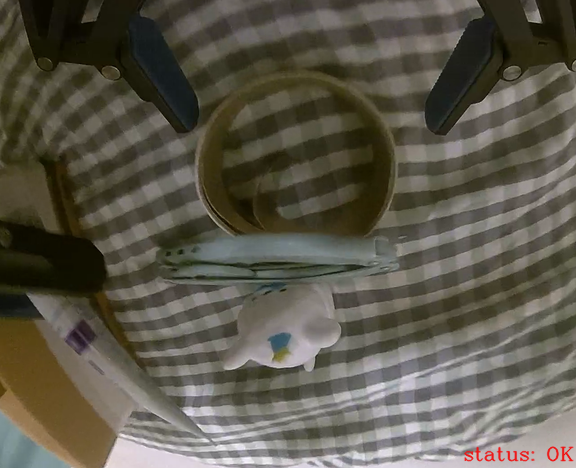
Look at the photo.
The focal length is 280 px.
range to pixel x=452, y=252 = 14.0 cm
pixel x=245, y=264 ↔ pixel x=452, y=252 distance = 11.6 cm
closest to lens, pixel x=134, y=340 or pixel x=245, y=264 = pixel x=245, y=264
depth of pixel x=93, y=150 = 14.1 cm
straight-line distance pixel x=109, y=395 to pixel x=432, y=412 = 23.4 cm
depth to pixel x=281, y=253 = 11.9 cm
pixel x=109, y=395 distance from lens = 15.1 cm
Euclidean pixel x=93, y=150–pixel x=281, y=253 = 14.0 cm
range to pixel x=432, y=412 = 14.5 cm
